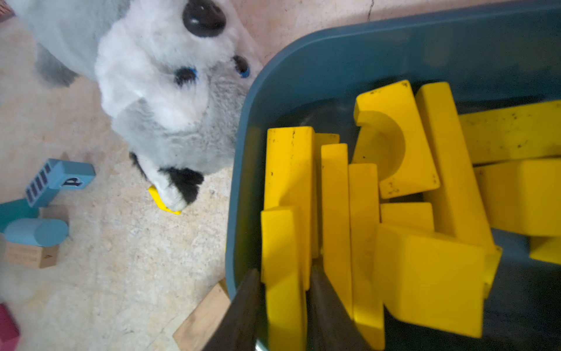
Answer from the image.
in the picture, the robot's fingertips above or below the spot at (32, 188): below
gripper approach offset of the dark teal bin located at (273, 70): 6 centimetres
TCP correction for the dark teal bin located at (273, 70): left by 1 centimetre, up by 9 centimetres
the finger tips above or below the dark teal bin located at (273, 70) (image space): below
